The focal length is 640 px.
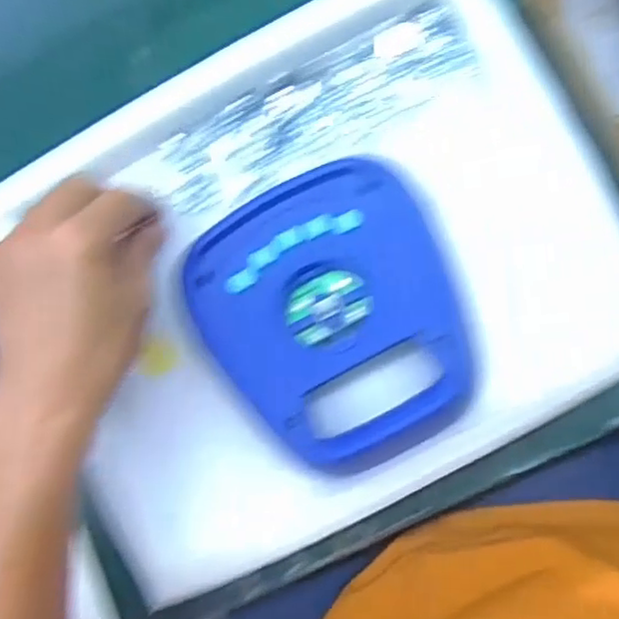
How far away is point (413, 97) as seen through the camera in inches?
16.06

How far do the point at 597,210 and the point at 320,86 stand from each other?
7.62 inches

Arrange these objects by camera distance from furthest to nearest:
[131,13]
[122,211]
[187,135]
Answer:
1. [131,13]
2. [187,135]
3. [122,211]

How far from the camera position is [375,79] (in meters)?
0.414

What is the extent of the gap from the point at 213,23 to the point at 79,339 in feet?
1.006

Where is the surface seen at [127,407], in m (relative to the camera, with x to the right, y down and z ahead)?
(-0.112, 0.061, 0.397)

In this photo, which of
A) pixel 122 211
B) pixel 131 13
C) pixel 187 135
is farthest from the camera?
pixel 131 13

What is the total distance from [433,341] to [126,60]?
427mm

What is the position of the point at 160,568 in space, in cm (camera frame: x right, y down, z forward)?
(-9.2, 15.9, 39.6)

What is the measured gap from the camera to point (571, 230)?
38.9 centimetres

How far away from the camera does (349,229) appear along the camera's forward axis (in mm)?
376

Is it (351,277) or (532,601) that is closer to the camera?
(351,277)

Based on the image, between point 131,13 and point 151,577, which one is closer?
point 151,577

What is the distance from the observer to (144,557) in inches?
15.65

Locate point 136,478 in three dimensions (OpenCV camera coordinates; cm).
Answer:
(-10.7, 10.5, 40.0)

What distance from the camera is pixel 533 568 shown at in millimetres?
484

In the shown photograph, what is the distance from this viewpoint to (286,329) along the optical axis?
0.386m

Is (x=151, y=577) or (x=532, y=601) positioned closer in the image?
(x=151, y=577)

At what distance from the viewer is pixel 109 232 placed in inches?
14.16

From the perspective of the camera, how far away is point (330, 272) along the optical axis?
0.384 meters

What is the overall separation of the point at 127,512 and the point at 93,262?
0.161 meters

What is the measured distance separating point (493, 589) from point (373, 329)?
24.6 cm

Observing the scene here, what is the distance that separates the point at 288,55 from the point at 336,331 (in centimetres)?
18.3
